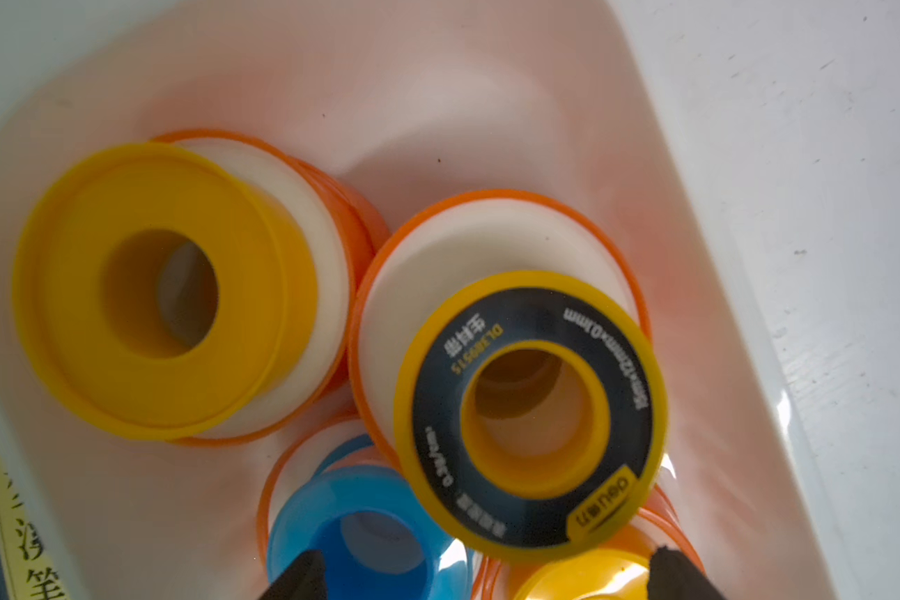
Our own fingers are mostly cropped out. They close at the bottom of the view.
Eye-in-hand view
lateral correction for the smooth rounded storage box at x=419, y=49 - left
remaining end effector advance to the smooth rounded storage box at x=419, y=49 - 9 centimetres
